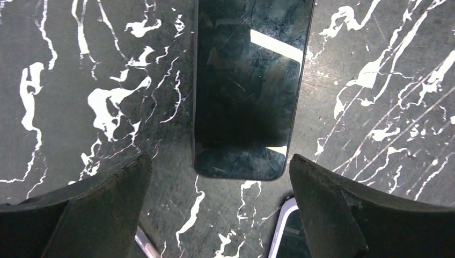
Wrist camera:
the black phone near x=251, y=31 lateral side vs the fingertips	right
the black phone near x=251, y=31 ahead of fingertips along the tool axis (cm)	6
